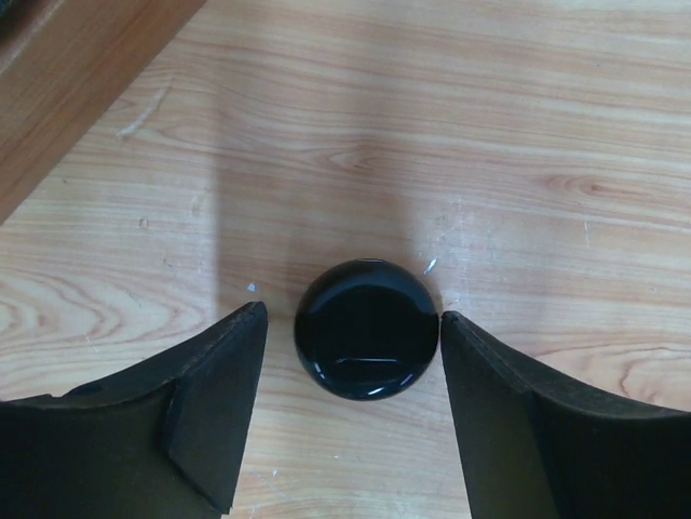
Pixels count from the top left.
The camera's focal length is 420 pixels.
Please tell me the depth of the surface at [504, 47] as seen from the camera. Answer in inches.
around 5.3 in
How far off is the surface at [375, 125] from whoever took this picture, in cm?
around 13.9 cm
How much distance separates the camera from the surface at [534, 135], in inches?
around 5.6 in
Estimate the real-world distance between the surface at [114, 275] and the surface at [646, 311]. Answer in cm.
around 19.8 cm
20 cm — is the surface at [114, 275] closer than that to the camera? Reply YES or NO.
YES
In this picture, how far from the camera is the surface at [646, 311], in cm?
around 16.2 cm
